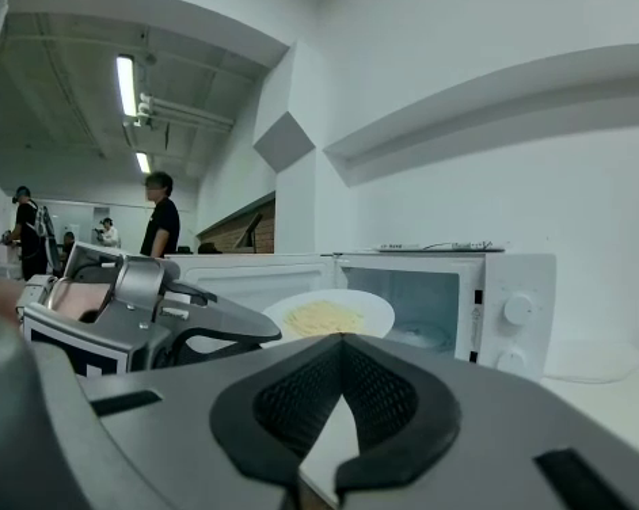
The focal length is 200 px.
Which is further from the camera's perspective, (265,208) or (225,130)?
(225,130)

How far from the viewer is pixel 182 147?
355.7cm

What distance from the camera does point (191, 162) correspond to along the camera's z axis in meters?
4.20

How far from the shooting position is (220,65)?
1.80 metres

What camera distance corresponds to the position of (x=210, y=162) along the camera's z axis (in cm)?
378.3

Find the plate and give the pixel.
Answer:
[326,316]

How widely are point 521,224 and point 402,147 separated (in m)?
0.53

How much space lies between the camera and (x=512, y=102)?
14.40 inches

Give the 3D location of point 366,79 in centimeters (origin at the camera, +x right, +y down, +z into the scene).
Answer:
(17.0, -70.4, 64.1)

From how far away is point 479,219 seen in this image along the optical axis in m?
0.51

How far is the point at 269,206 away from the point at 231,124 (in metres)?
1.90

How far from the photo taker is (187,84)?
2.08m

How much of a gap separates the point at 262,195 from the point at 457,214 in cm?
134.8

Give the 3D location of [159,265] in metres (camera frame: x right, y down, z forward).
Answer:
(-0.130, 0.010, 0.149)

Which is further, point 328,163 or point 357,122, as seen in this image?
point 328,163

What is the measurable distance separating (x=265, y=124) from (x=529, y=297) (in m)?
1.21

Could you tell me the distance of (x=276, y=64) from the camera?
95.4 cm

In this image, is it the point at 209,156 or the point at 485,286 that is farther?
the point at 209,156

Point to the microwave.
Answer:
(459, 295)
